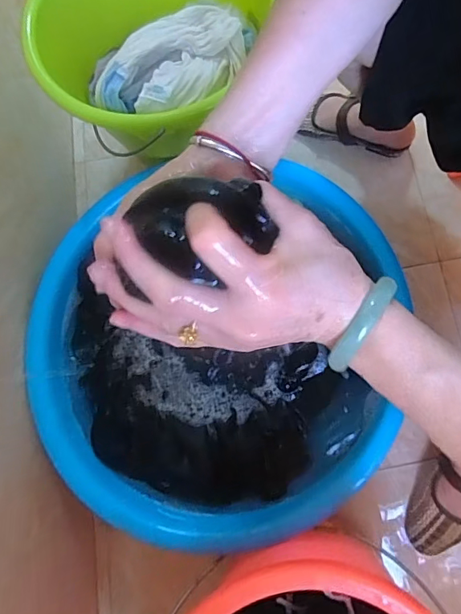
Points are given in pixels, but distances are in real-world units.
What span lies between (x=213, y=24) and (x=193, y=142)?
0.340 metres

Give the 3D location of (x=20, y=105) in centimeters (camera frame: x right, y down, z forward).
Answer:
(-31.6, -32.3, 68.7)

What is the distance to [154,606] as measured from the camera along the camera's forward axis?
757 millimetres

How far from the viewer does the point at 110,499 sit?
603 mm

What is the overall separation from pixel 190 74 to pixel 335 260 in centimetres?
39.2

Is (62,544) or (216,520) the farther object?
(62,544)

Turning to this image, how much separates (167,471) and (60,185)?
1.525 feet

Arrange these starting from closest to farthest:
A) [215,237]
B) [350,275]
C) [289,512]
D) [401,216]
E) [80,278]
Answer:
[215,237] → [350,275] → [289,512] → [80,278] → [401,216]

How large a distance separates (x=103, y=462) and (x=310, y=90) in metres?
0.536

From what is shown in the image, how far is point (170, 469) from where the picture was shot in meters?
0.618

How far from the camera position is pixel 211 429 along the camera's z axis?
61.2 centimetres

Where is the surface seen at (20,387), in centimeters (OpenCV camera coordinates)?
(-25.3, 8.5, 62.6)

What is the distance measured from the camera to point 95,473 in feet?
2.025

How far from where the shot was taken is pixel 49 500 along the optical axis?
66.1 cm

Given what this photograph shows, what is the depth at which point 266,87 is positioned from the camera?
278 mm

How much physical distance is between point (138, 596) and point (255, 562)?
10.38 inches

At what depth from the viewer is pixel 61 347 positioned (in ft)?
2.160

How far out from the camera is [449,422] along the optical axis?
246 mm

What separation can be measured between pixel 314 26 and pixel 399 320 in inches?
7.79

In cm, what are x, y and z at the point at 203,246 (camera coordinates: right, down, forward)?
(-1.0, -3.2, 21.2)

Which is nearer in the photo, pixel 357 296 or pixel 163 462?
pixel 357 296

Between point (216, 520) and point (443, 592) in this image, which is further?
point (443, 592)

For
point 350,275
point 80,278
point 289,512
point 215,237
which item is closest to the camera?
point 215,237
